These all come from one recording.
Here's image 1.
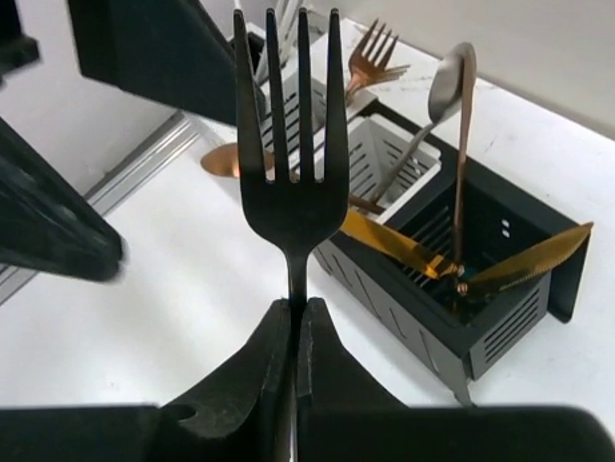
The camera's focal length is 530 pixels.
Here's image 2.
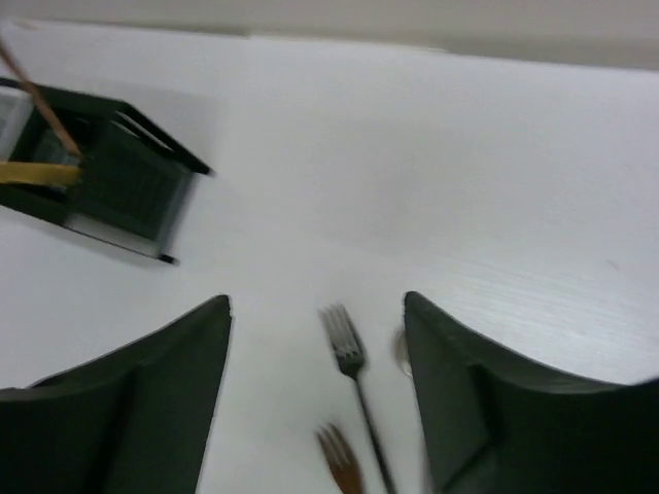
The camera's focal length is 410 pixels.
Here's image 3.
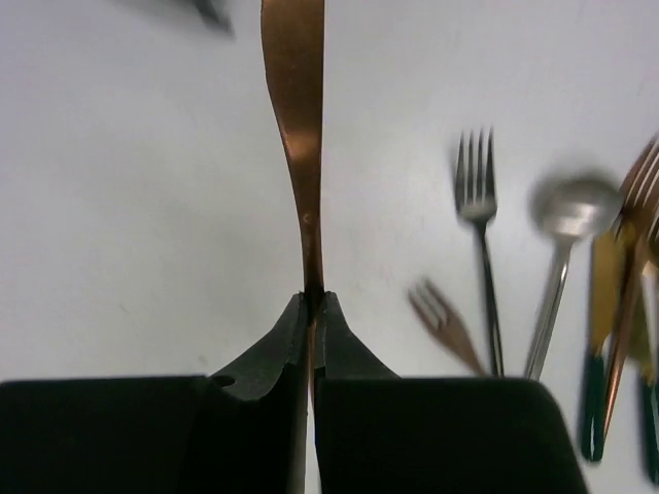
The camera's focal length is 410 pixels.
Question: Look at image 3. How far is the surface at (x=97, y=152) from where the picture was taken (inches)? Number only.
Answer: 11.2

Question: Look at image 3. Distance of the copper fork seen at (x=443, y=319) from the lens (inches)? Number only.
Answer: 11.2

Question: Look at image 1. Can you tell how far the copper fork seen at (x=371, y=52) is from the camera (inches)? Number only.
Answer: 15.7

